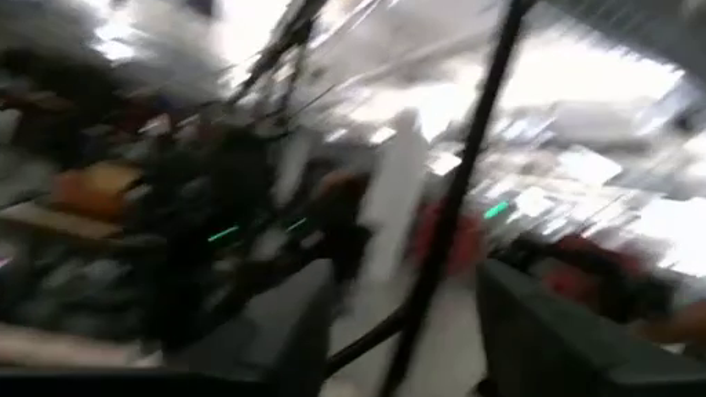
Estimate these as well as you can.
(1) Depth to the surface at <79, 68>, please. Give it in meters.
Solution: Approx. 4.422 m.
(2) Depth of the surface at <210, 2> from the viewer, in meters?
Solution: Approx. 4.400 m.
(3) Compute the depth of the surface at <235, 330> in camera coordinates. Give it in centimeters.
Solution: Approx. 6.9 cm.
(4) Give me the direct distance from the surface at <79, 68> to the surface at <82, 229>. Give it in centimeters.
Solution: Approx. 357.0 cm.
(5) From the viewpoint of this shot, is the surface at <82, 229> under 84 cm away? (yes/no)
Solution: No.
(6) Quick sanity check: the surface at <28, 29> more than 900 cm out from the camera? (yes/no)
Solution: No.
